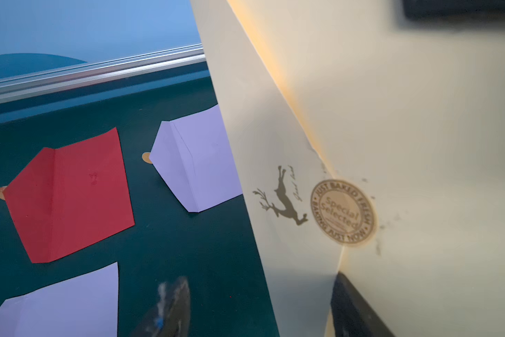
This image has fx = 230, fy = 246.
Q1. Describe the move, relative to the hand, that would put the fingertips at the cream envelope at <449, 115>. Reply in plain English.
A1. For the jaws to reach the cream envelope at <449, 115>, they need to travel 5.0 cm right, 6.7 cm up and 0.4 cm back.

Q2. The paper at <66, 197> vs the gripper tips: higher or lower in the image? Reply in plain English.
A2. The paper at <66, 197> is higher in the image.

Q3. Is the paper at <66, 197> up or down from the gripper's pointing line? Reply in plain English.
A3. In the gripper frame, pointing straight at the paper at <66, 197> requires the gripper to move down.

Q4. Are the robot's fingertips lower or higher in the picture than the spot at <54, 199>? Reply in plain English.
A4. In the picture, the robot's fingertips appear lower than the spot at <54, 199>.

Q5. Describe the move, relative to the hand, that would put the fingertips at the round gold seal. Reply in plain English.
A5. For the jaws to reach the round gold seal, they need to travel 3.4 cm right, 2.8 cm up and 0.1 cm back.

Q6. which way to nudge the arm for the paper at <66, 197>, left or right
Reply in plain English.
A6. With respect to the fingers, the paper at <66, 197> is located on the left.

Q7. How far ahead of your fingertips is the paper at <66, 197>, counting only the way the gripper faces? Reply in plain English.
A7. The fingertips would come level with the paper at <66, 197> after a forward move of 23.1 cm.

